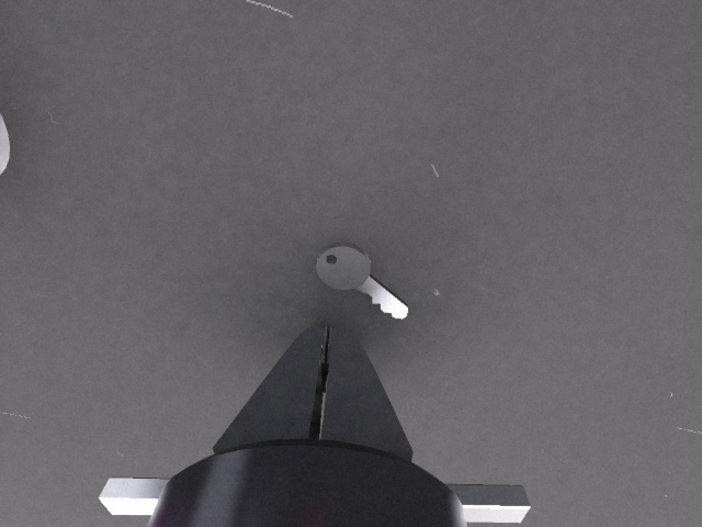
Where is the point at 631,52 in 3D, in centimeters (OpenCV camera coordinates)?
(6.7, -5.1, 8.6)

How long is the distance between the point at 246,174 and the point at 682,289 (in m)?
0.154

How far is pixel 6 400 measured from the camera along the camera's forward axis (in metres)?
0.196

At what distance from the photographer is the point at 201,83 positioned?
0.316 feet

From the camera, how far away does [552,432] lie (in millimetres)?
184

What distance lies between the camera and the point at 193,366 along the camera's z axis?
169mm

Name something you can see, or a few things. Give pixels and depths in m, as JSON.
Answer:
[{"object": "key", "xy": [357, 276], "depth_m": 0.128}]

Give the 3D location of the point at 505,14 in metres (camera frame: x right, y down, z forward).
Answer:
(0.036, -0.057, 0.084)

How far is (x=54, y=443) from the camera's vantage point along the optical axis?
0.223 m

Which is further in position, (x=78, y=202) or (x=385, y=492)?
(x=78, y=202)

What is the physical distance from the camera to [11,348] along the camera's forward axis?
0.169 m

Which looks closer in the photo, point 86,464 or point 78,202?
point 78,202

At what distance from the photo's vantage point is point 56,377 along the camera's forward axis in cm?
18.1

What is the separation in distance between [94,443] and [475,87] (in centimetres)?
27.4

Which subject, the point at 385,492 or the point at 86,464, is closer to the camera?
the point at 385,492

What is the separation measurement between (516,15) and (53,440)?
308 mm

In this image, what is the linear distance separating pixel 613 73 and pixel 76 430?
295 mm

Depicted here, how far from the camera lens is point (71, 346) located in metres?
0.165
